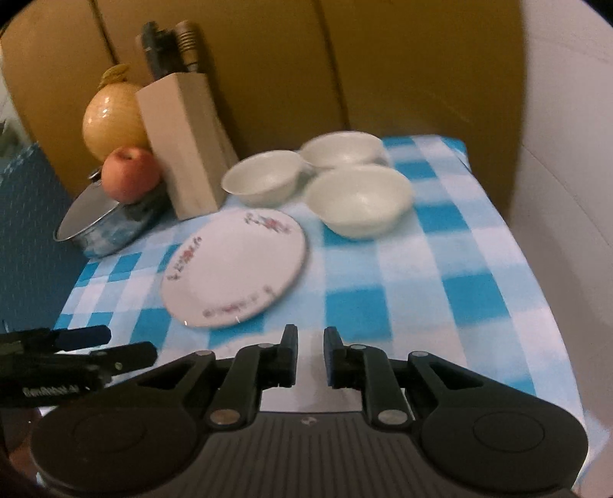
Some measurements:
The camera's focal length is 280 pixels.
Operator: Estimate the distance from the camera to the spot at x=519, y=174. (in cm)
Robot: 47.8 centimeters
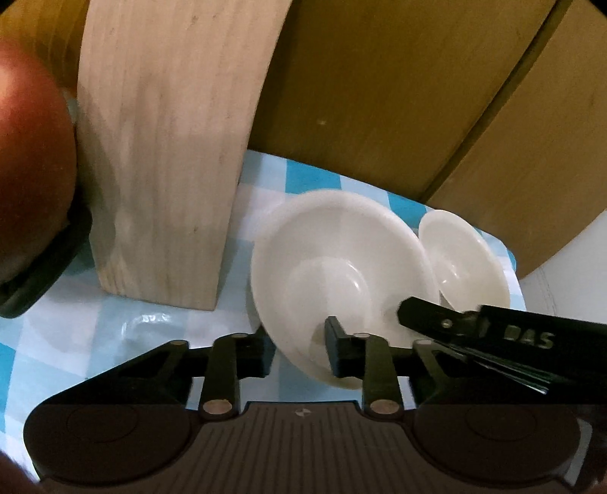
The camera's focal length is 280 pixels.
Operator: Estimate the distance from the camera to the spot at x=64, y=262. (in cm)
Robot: 7.8 centimeters
